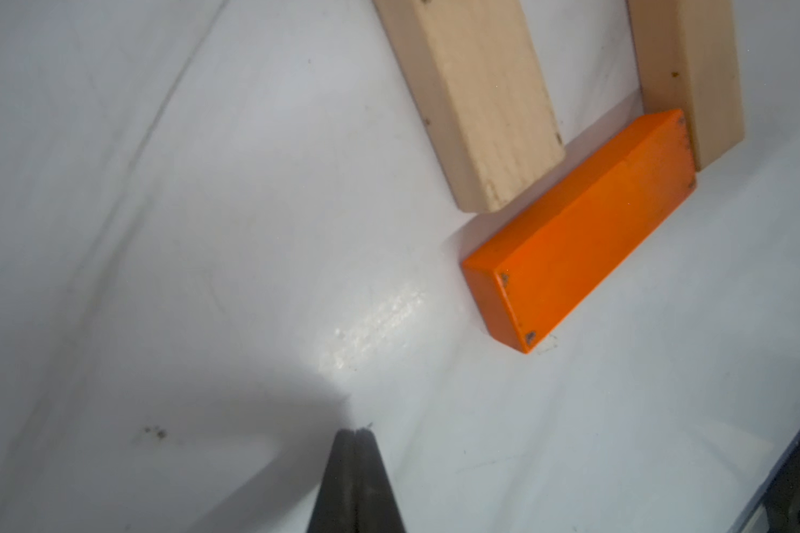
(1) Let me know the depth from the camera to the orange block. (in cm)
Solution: It's roughly 10.1 cm from the lens.
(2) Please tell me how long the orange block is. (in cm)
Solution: It measures roughly 9.0 cm.
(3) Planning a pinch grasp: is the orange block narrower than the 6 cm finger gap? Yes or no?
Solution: Yes.
